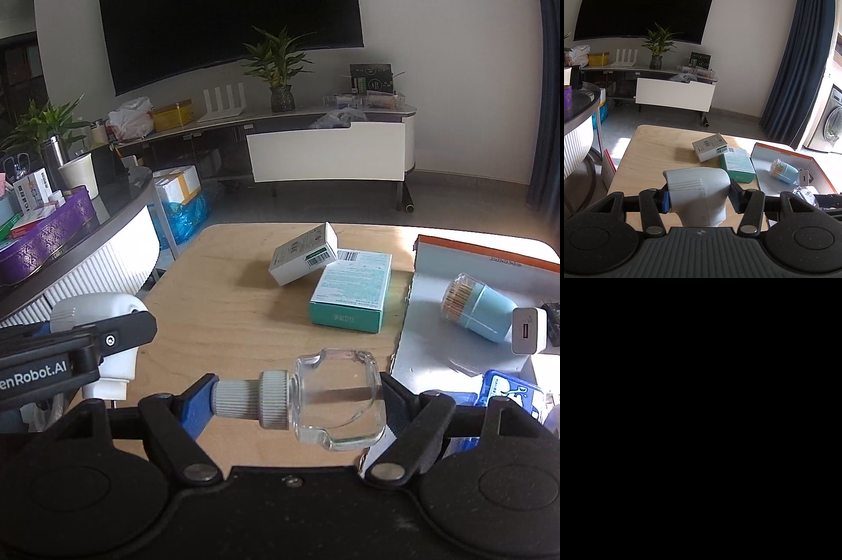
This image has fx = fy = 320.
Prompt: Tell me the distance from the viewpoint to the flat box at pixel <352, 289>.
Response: 30.0 cm.

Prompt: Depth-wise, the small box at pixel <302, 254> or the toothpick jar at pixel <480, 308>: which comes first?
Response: The toothpick jar.

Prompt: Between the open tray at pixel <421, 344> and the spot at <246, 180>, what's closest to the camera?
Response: The open tray at pixel <421, 344>.

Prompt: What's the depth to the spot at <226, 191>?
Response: 163.4 cm.

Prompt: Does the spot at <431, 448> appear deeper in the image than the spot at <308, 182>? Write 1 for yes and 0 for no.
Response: 0

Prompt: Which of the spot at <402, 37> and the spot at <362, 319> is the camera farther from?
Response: The spot at <402, 37>.

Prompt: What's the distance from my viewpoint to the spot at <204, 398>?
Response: 11.0 cm.

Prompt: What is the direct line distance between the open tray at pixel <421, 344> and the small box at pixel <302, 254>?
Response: 14.9 cm.

